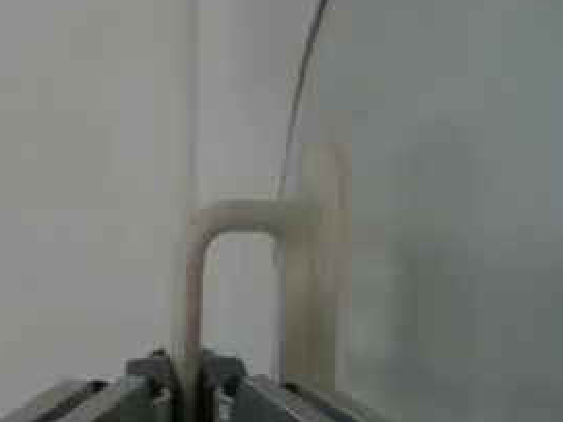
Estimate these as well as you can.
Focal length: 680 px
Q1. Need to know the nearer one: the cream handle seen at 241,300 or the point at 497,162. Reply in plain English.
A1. Comparing how far the cream handle seen at 241,300 and the point at 497,162 are from the camera, the nearer is the point at 497,162.

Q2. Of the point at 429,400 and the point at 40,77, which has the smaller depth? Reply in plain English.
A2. Looking at the point at 429,400 and the point at 40,77, what sits nearer the lens is the point at 429,400.

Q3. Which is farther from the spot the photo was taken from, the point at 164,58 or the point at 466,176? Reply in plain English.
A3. In this photo, of the point at 164,58 and the point at 466,176, the more distant one is the point at 164,58.

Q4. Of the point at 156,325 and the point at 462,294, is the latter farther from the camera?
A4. no

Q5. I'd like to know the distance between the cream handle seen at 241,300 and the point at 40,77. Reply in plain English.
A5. The Euclidean distance from the cream handle seen at 241,300 to the point at 40,77 measures 9.2 in.

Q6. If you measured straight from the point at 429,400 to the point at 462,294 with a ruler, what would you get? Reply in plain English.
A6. Taking depth into account, the point at 429,400 and the point at 462,294 are 1.8 in apart.

